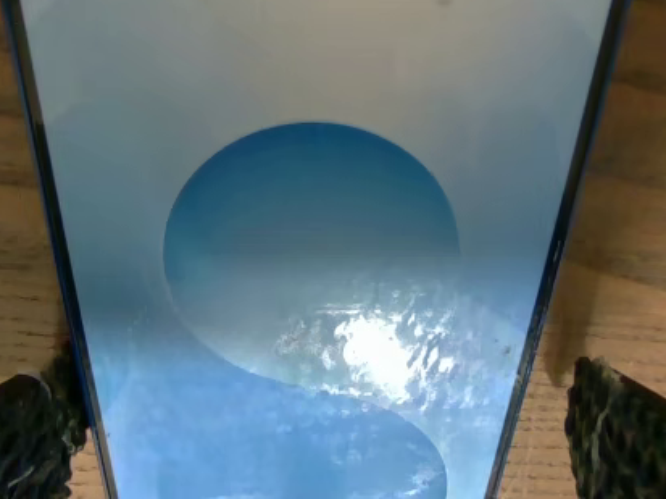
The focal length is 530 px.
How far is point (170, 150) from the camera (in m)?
0.071
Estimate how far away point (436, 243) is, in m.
0.079
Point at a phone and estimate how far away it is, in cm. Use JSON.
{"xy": [315, 81], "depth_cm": 6.8}
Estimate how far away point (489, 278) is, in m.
0.083
